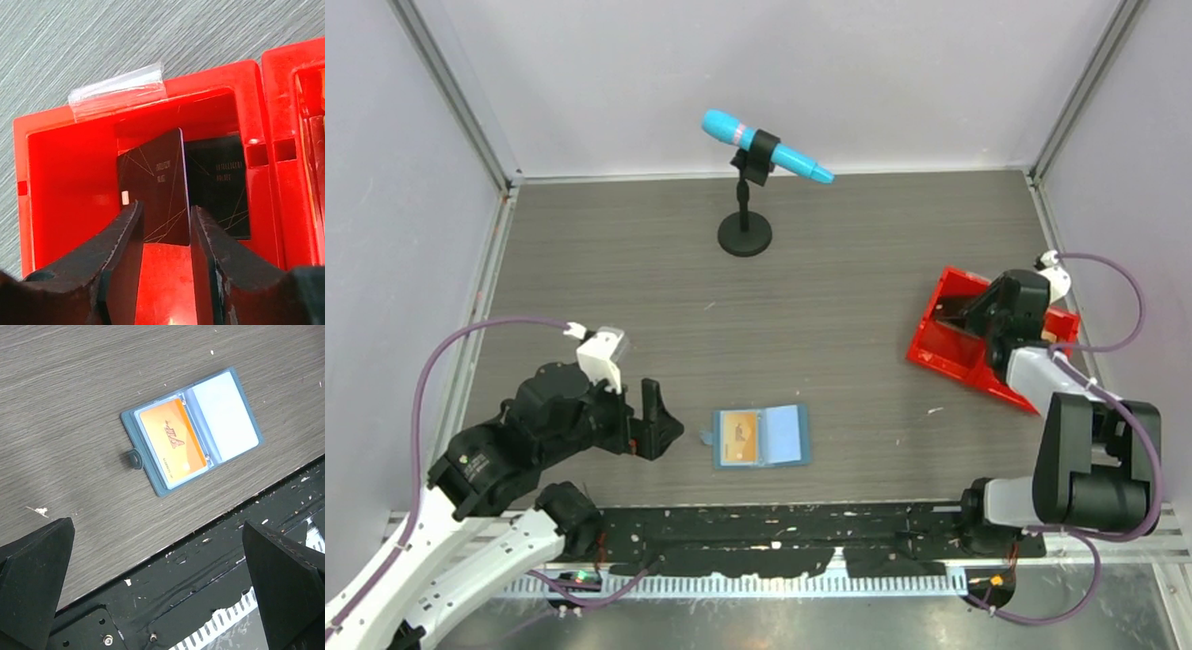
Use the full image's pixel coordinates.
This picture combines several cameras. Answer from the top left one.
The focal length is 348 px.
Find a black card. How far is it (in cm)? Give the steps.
Position in the image: (154, 181)
Endpoints: (149, 141), (157, 242)
Size in the image = sqrt((157 - 149)^2 + (242 - 141)^2) = 101 px
Actual size ≈ 5.6 cm
Distance from the camera = focal length * actual size / size in the image = 348 * 5.6 / 101 = 19.3 cm
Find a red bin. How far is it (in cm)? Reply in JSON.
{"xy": [61, 181], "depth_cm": 18.1}
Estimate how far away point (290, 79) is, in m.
0.114
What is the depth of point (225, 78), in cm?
12.6
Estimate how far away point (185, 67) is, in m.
0.219
